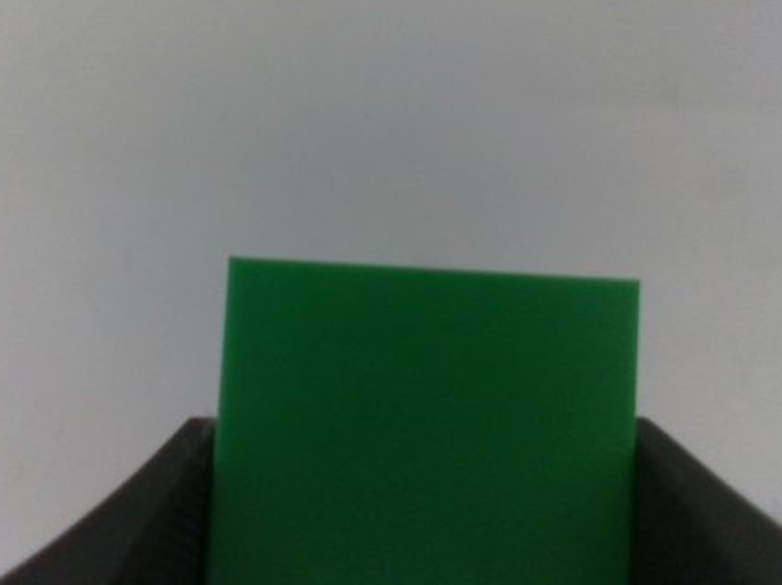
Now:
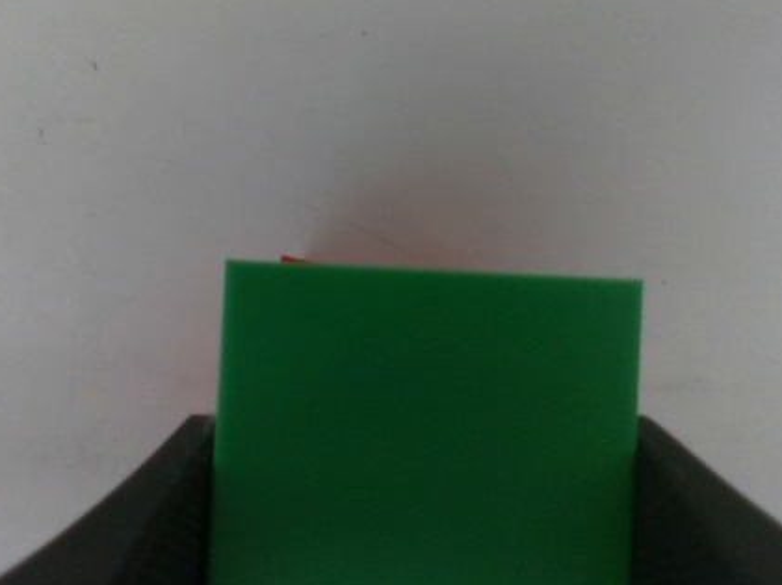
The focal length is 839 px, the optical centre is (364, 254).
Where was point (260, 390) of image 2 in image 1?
moved
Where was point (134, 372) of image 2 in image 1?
out of view
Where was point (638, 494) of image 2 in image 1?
on the gripper
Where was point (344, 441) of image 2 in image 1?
moved
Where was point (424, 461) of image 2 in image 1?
moved
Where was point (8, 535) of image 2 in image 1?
out of view
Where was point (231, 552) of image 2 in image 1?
on the gripper
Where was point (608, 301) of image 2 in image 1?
on the gripper
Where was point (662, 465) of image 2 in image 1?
on the gripper
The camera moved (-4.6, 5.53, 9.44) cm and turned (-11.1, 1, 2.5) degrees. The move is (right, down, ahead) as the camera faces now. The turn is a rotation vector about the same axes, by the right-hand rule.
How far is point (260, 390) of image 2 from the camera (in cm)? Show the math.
Match in image 1: it moved, so can't triangulate
Depth ≈ 10.6 cm
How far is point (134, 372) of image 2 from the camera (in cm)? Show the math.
Match in image 1: out of view, so can't triangulate
Depth ≈ 20.2 cm
